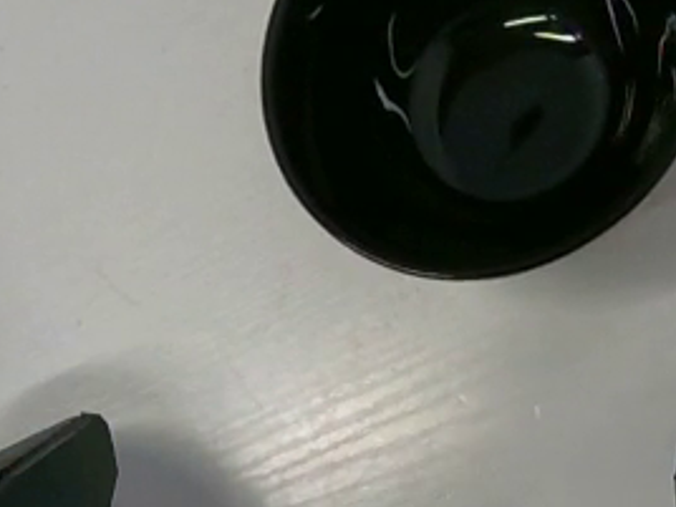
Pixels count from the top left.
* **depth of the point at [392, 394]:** 30 cm
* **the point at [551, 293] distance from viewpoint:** 28 cm
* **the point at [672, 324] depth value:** 27 cm
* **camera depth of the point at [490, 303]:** 29 cm
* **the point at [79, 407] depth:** 34 cm
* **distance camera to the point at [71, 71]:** 36 cm
